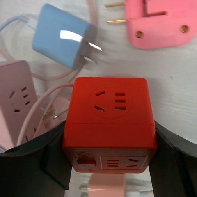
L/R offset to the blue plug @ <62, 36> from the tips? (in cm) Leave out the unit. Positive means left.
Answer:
3.9
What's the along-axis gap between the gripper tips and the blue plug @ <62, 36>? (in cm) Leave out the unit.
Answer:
4.1
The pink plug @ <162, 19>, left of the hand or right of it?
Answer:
right
